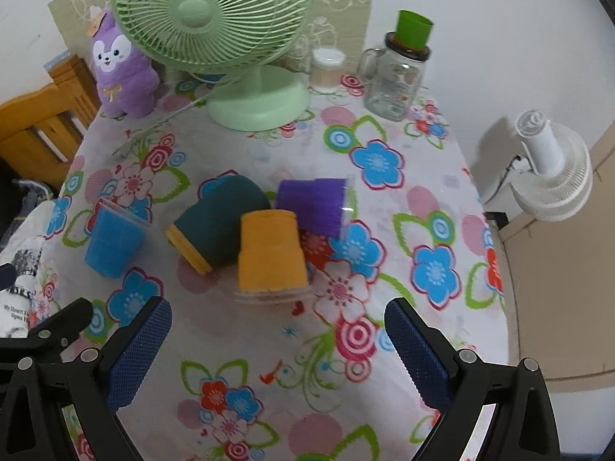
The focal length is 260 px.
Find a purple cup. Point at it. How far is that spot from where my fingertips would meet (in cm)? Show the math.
Where the fingertips would meet: pixel (279, 297), depth: about 12.9 cm
Purple cup: pixel (313, 206), depth: about 25.7 cm
Ahead = object depth - fingertip depth = 25.7 - 12.9 = 12.8 cm
Right of the fingertips: about 3.5 cm
Down from the fingertips: about -5.5 cm
Straight-line distance = sqrt(ahead^2 + right^2 + down^2) = sqrt(12.8^2 + 3.5^2 + (-5.5)^2) = 14.4 cm
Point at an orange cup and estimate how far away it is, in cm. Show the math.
Pixel: (271, 249)
Edges: (267, 209), (273, 293)
Size in the image = sqrt((273 - 267)^2 + (293 - 209)^2) = 84 px
Actual size: about 7.7 cm
Distance = focal length * actual size / size in the image = 260 * 7.7 / 84 = 23.8 cm
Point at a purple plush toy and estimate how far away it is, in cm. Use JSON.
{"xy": [119, 65], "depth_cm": 31.9}
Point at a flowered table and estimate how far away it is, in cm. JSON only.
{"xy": [279, 359], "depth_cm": 25.0}
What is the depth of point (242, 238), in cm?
25.4
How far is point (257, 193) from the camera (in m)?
0.28
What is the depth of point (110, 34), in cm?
28.6
